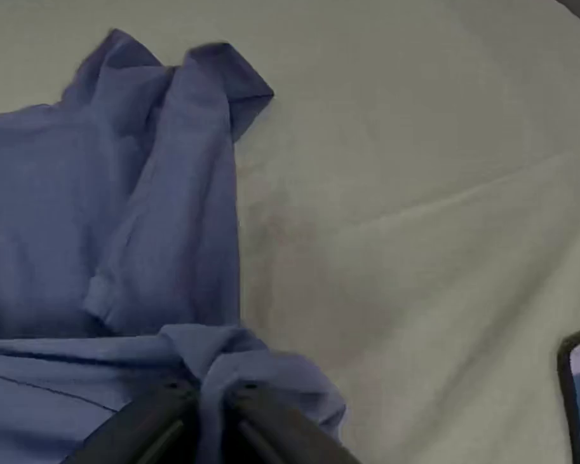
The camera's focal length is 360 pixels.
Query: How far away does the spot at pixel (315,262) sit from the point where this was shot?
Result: ~0.213 metres.
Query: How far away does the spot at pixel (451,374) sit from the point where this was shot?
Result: ~0.184 metres.
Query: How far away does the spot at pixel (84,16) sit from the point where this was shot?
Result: ~0.387 metres.
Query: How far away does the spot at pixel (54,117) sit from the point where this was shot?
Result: ~0.238 metres.
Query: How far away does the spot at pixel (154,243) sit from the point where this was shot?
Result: ~0.174 metres.
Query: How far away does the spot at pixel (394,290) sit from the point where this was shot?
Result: ~0.207 metres.
